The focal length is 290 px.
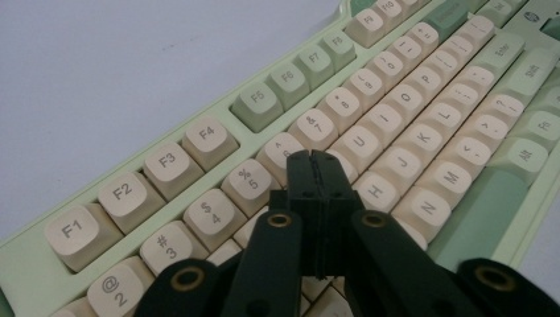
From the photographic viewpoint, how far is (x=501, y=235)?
0.110 m

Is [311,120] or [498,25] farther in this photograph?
[498,25]

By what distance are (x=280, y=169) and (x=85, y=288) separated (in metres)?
0.079

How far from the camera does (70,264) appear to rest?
3.80 inches

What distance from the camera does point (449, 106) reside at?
13.9 cm

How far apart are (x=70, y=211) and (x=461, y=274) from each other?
0.380ft

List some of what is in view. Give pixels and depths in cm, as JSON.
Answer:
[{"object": "keyboard", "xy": [423, 119], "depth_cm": 13.6}]

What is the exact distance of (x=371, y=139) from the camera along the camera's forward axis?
127 millimetres

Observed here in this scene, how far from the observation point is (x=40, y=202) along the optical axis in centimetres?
14.1

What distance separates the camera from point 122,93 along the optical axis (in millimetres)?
179

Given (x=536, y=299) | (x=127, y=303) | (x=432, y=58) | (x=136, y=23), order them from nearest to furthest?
(x=536, y=299), (x=127, y=303), (x=432, y=58), (x=136, y=23)

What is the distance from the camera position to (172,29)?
0.699 ft

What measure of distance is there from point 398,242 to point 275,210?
3.0 centimetres

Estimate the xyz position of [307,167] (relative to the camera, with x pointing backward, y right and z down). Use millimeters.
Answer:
(-88, 8, 3)

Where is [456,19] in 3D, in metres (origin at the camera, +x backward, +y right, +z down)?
(-0.170, 0.105, -0.084)

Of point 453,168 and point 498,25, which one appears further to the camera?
point 498,25

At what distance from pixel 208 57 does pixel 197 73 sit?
17mm

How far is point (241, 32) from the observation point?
0.698 ft
